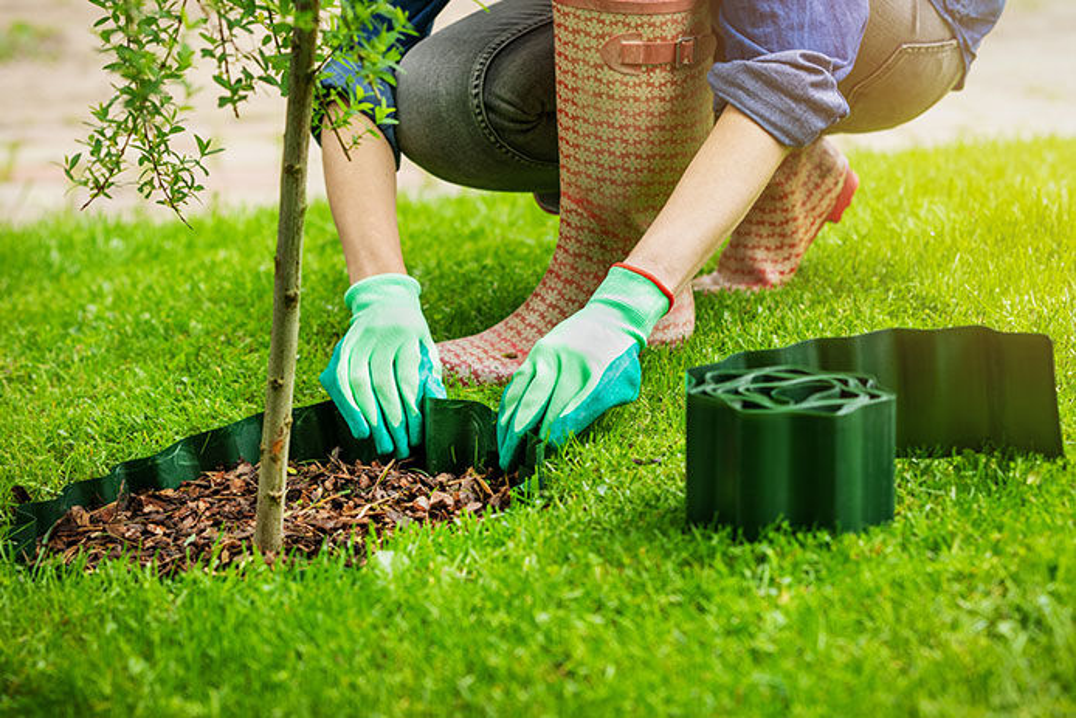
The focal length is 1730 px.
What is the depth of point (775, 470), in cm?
135.4
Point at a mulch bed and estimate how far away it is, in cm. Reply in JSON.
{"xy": [309, 512], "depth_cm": 155.3}
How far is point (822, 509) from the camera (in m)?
1.37
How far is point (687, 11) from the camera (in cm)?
171.0
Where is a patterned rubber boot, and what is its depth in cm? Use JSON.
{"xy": [785, 220], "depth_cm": 199.7}
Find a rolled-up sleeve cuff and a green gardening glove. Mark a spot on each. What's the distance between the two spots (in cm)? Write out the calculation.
Rolled-up sleeve cuff: pixel (782, 93), depth ≈ 163.6 cm
Green gardening glove: pixel (582, 363), depth ≈ 160.8 cm
Offset across the image ≈ 31.8 cm
Depth offset = 163.6 - 160.8 = 2.8 cm
Distance = sqrt(offset across the image^2 + depth offset^2) = sqrt(31.8^2 + 2.8^2) = 31.9 cm
